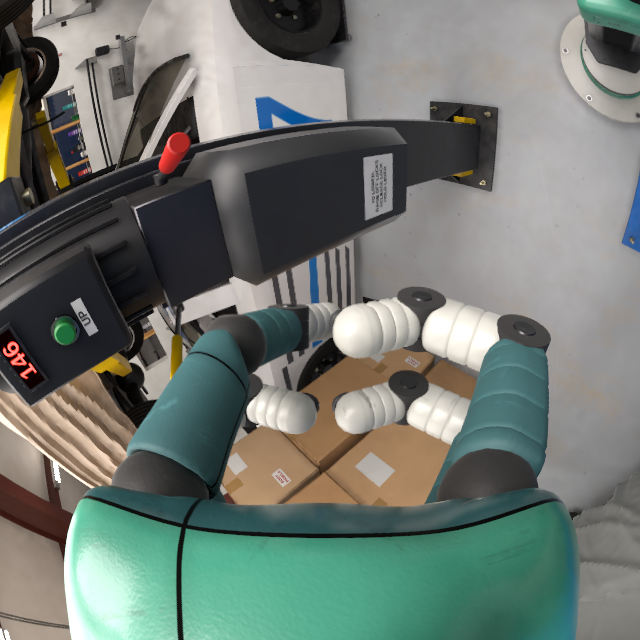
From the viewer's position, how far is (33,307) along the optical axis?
194 mm

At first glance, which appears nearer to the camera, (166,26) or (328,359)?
(166,26)

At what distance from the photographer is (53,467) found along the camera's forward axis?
3091mm

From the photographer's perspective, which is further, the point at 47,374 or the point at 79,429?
the point at 79,429

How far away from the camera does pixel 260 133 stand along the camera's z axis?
49.3 centimetres

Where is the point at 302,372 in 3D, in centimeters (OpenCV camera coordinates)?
(-13.3, 39.9, 227.5)

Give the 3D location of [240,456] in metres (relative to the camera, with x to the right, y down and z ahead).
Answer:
(-0.457, 0.784, 1.576)

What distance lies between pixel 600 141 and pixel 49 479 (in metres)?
6.726

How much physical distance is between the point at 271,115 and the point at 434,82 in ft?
2.713

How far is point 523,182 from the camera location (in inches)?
41.91

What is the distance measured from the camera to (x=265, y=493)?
140.2 centimetres

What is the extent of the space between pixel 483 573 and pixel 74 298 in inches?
12.96

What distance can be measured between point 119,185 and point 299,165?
0.276 m

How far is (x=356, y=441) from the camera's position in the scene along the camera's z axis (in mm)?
1718

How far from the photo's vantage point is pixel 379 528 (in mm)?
29

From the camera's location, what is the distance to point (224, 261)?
1.264 feet

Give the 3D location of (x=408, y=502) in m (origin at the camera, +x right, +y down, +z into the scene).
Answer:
(0.450, 0.929, 1.301)

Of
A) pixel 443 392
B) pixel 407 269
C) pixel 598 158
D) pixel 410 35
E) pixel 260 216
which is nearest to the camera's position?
pixel 443 392

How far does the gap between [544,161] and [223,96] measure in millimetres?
1423

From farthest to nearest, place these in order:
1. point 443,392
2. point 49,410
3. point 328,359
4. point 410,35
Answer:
point 328,359 > point 410,35 > point 49,410 > point 443,392

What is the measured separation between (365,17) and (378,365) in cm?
222.9

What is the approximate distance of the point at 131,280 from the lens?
0.293m
